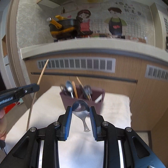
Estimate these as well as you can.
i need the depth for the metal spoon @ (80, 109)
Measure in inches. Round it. ~5 inches
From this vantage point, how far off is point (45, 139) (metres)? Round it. ~0.05 metres
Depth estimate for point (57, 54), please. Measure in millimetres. ~478 millimetres
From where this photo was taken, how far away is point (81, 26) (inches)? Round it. ~32 inches
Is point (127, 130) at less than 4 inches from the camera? yes
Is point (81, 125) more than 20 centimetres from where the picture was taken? yes
